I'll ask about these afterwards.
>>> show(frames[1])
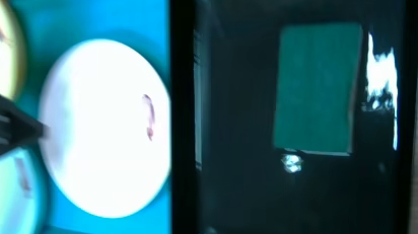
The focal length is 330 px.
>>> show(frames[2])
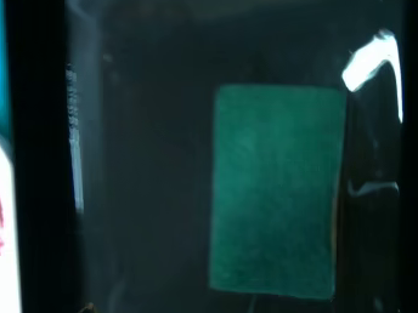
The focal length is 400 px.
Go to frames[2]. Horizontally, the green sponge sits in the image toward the right.
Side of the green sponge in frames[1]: right.
